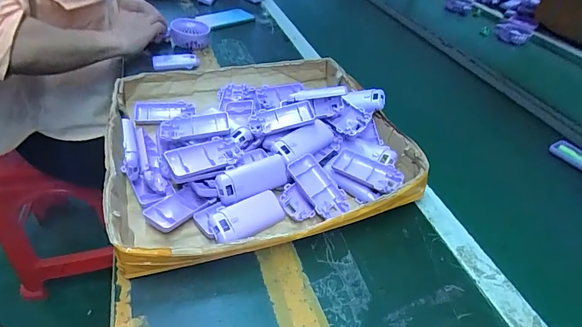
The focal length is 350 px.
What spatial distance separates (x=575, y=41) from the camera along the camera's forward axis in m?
1.181

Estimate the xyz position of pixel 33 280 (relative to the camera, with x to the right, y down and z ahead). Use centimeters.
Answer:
(-77.7, 35.3, 105.3)

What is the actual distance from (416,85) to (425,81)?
8.4cm

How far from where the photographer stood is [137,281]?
1.241 feet

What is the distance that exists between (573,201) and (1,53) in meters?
1.257

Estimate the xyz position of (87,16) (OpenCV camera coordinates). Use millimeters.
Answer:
(-418, -303, 716)

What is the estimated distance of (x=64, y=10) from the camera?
0.651 m

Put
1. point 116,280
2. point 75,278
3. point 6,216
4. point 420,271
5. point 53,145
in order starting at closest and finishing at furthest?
1. point 116,280
2. point 420,271
3. point 53,145
4. point 6,216
5. point 75,278

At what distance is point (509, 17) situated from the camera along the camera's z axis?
1266mm

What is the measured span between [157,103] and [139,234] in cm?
27.3

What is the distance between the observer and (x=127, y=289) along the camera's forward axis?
370 millimetres

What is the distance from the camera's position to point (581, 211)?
2.995 feet

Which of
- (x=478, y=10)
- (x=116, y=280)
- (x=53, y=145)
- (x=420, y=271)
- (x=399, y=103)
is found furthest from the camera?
(x=399, y=103)

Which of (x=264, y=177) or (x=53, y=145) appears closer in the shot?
(x=264, y=177)

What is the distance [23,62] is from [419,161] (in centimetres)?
63.2

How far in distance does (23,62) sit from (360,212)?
576 millimetres

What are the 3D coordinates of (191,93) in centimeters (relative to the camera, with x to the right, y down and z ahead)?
(-18.5, -13.1, 64.7)

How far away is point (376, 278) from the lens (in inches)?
16.10

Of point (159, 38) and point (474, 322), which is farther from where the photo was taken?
point (159, 38)

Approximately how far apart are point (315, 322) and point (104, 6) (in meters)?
0.747

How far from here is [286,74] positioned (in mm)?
705

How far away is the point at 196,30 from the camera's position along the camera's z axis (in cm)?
82.4

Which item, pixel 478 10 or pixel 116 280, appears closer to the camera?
pixel 116 280
